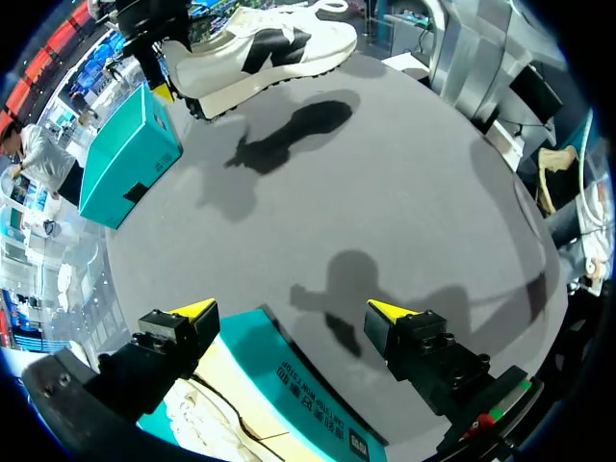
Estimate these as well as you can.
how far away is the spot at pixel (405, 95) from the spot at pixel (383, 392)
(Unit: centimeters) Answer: About 60.4 centimeters
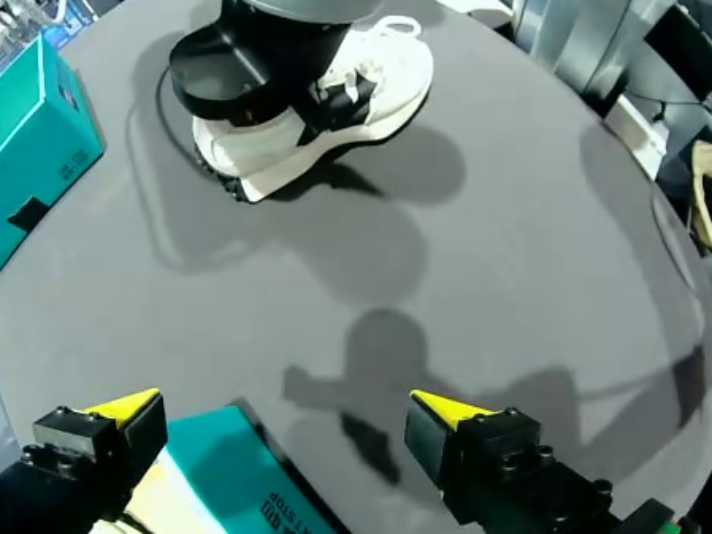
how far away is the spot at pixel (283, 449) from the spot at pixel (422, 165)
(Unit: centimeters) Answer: About 31.5 centimeters
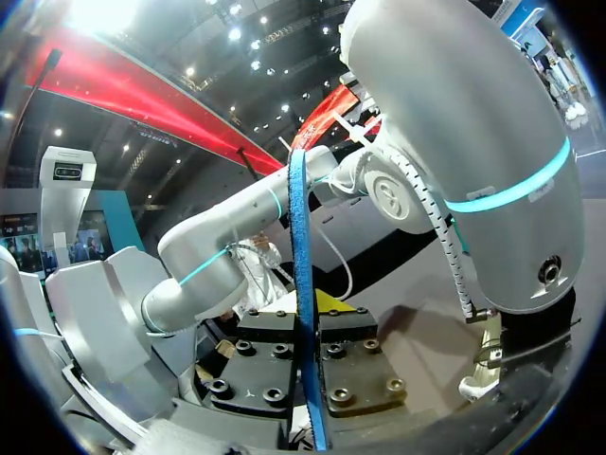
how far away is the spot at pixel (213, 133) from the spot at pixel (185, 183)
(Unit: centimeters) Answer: About 229.4 centimeters
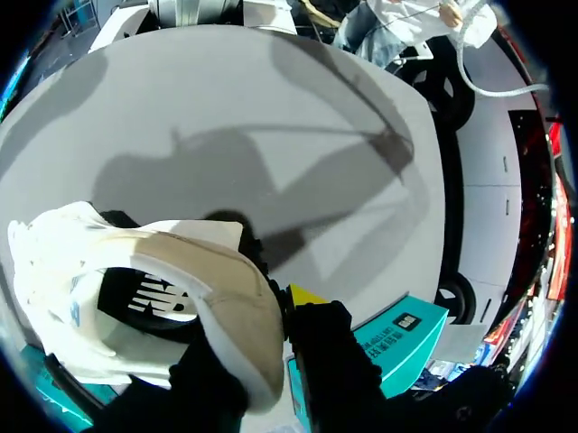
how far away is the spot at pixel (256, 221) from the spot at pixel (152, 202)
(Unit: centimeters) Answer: About 13.6 centimeters
